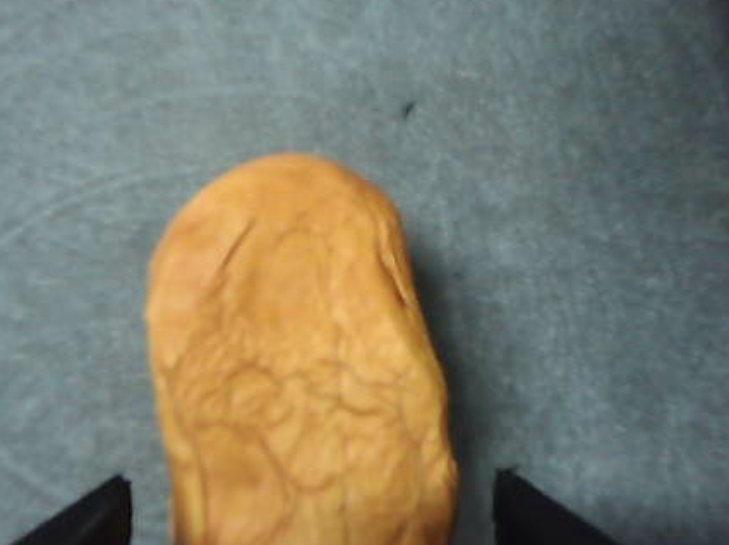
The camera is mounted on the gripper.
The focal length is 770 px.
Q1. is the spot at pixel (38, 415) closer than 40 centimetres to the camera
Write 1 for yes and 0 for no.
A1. 1

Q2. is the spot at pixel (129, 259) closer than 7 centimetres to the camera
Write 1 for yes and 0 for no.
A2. 0

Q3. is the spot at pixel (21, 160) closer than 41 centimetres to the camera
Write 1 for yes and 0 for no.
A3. 1

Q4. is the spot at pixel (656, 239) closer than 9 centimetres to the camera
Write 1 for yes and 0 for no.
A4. 0

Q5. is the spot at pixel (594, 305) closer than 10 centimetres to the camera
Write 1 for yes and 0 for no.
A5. 0

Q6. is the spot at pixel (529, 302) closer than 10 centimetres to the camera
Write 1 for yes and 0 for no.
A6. 0

